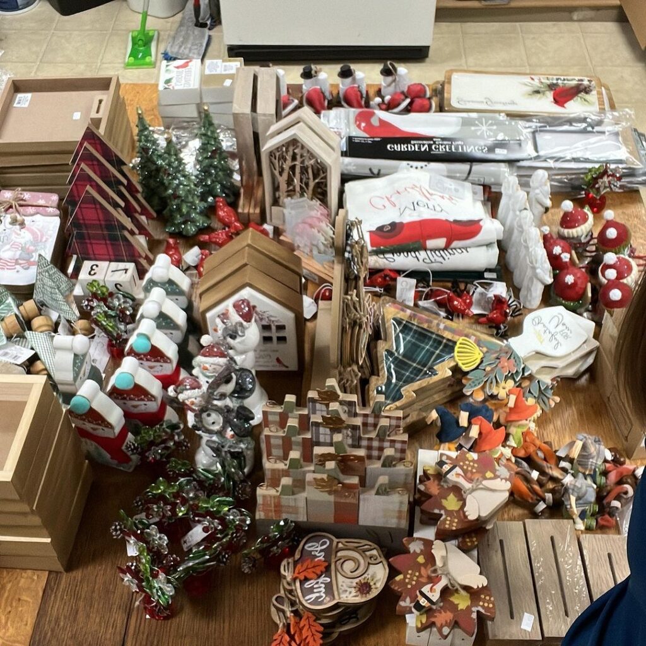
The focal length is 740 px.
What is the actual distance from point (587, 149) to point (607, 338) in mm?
584

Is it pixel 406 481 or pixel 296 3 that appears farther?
pixel 296 3

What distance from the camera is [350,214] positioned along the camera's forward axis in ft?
5.19

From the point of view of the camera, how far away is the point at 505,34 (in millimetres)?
3025

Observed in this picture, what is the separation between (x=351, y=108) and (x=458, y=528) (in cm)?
116

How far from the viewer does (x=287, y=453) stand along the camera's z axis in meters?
1.12

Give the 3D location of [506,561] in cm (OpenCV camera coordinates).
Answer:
(28, 36, 111)

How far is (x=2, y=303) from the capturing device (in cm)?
138

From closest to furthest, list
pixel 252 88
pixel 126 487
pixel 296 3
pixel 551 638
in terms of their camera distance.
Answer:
1. pixel 551 638
2. pixel 126 487
3. pixel 252 88
4. pixel 296 3

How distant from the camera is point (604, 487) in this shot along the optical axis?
1.21m

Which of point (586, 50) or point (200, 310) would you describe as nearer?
point (200, 310)

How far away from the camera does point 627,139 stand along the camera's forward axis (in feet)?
5.74

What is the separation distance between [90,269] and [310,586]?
77cm

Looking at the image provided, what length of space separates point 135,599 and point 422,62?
238 centimetres

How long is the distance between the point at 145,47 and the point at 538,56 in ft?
5.08

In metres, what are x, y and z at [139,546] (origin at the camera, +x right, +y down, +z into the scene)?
(-0.27, 0.33, 1.09)

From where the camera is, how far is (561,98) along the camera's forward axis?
6.15ft

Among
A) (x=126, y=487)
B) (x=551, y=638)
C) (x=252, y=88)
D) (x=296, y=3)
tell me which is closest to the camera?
(x=551, y=638)

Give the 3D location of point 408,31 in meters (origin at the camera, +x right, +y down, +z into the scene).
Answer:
(0.32, -1.08, 2.75)

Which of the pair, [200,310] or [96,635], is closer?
[96,635]

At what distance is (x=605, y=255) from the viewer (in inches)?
58.1

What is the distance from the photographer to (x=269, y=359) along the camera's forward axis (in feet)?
4.55

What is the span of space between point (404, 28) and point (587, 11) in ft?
2.86
